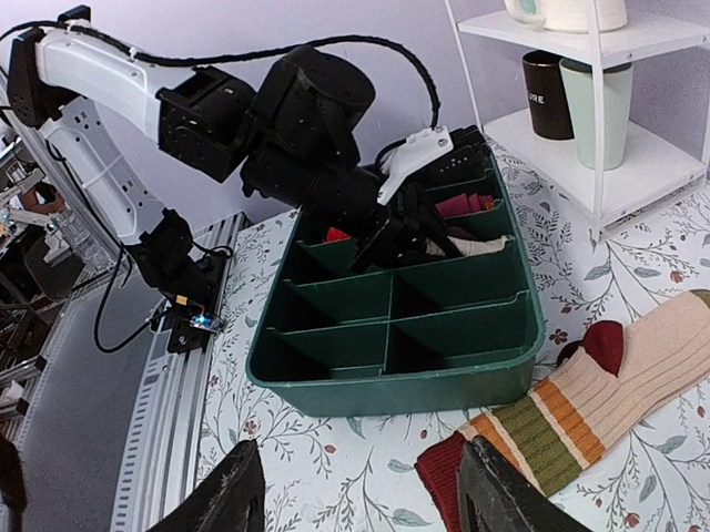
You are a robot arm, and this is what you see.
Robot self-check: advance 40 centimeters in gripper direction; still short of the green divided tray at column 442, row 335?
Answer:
no
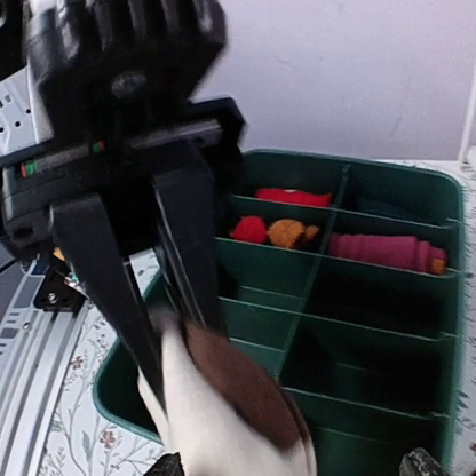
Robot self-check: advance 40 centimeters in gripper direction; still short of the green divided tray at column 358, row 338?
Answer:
no
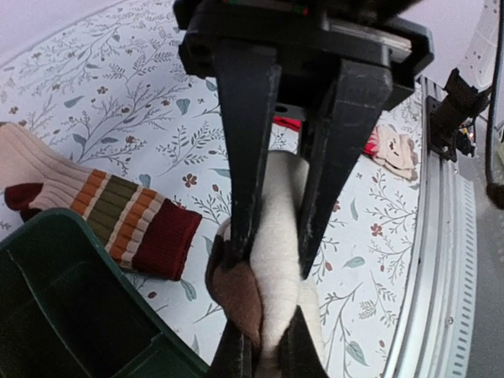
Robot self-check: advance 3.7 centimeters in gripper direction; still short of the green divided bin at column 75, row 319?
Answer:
yes
